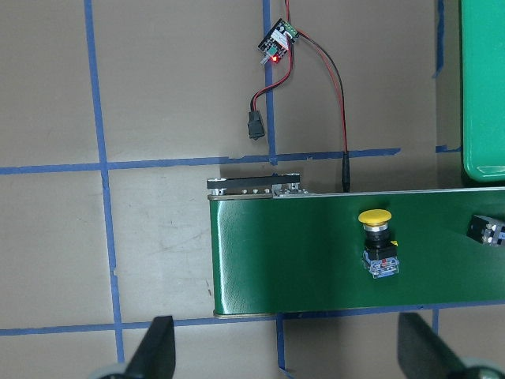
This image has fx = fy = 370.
left or right for the yellow button at (374, 217)
A. right
B. left
A

How far does the hand need to go straight ahead to be even with the yellow button at (374, 217)?
A. 293 mm
B. 140 mm
A

